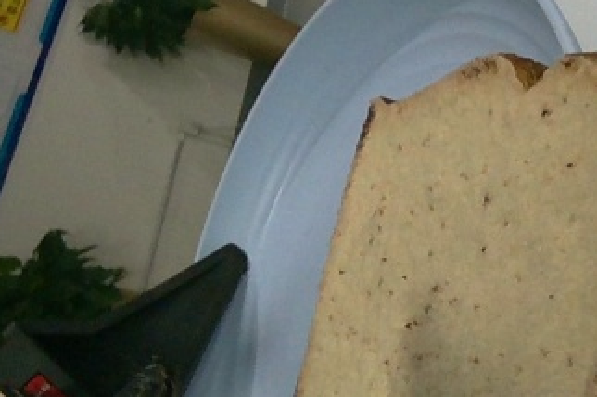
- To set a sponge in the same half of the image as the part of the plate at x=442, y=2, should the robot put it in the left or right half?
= right
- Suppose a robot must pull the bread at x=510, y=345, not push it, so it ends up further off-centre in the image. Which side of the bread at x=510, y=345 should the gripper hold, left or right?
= right
